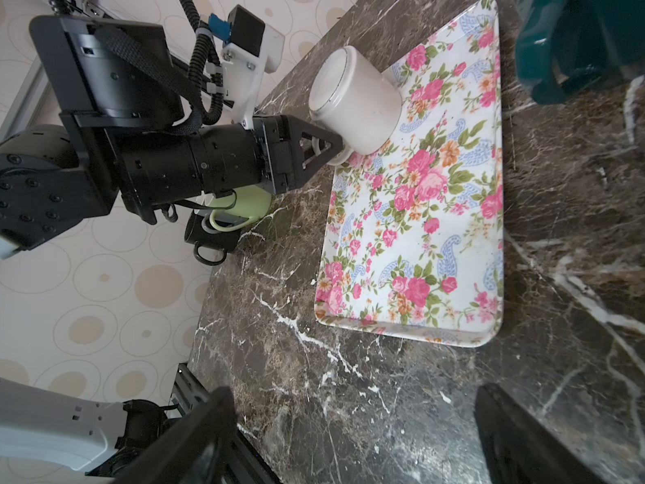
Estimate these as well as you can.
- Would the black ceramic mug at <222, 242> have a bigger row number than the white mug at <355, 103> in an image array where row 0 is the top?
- Yes
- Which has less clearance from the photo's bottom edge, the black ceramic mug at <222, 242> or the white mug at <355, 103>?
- The black ceramic mug
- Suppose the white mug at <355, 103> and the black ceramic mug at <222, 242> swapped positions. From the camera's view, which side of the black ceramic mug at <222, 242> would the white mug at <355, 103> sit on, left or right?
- Left
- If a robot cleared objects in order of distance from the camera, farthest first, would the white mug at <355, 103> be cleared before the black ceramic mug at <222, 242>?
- No
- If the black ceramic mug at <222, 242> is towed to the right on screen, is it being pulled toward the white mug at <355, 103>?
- Yes
